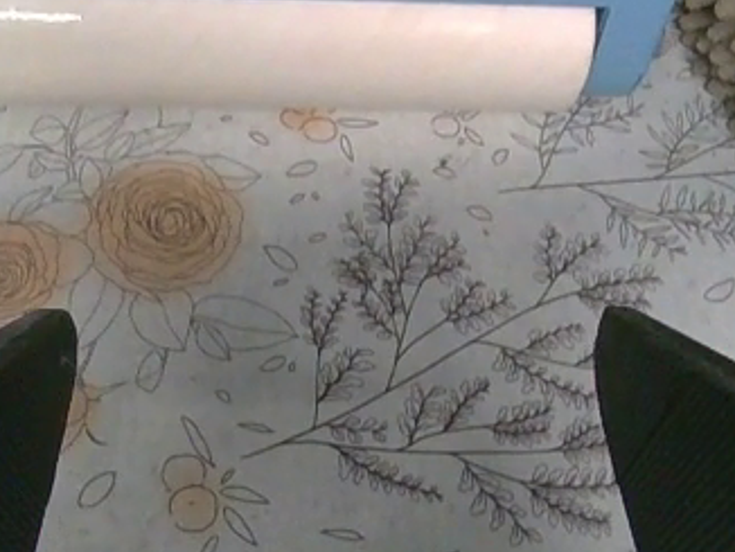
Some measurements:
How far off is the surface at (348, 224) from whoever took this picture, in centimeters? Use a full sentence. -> The depth of the surface at (348, 224) is 22.7 cm.
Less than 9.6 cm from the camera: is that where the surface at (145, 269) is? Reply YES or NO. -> NO
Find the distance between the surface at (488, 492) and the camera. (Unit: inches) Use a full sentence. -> The surface at (488, 492) has a depth from the camera of 8.0 in.
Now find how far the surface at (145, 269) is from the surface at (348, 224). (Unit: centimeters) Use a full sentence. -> Between the surface at (348, 224) and the surface at (145, 269), the distance is 5.3 cm.
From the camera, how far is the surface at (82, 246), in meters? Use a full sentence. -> The distance between the lens and the surface at (82, 246) is 0.211 m.
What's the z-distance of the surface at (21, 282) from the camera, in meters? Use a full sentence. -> The surface at (21, 282) is at a depth of 0.204 m.
